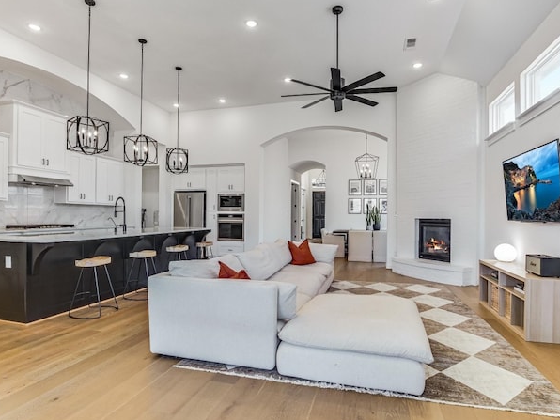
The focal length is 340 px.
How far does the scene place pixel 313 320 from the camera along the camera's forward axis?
2.42 m

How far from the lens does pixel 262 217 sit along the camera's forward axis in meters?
7.69

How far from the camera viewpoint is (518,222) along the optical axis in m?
4.20

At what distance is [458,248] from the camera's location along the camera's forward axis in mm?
5745

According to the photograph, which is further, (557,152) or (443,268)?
(443,268)

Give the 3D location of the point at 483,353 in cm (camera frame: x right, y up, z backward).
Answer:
(170, -120, -280)

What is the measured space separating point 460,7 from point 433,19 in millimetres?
347

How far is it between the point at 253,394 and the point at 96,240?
3.09 meters

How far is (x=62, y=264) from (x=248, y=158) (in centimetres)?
459

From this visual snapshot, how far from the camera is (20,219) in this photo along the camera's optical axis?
18.6ft

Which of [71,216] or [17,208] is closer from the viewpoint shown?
[17,208]

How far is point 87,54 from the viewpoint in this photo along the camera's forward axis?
541 centimetres

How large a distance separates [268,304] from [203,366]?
0.75 m

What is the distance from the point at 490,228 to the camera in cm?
517

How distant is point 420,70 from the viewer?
232 inches

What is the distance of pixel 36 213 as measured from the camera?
19.5 ft

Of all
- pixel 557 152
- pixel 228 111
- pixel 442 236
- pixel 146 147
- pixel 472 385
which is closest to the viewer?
pixel 472 385

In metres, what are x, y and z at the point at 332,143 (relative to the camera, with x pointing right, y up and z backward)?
(1.66, 2.12, -10.73)

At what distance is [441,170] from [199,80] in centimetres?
472

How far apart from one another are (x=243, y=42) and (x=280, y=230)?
5.12 m

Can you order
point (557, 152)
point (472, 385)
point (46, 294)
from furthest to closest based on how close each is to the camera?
point (46, 294) > point (557, 152) > point (472, 385)

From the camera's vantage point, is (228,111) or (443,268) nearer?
(443,268)

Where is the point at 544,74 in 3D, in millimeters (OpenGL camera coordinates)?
(3005, 1537, -3839)
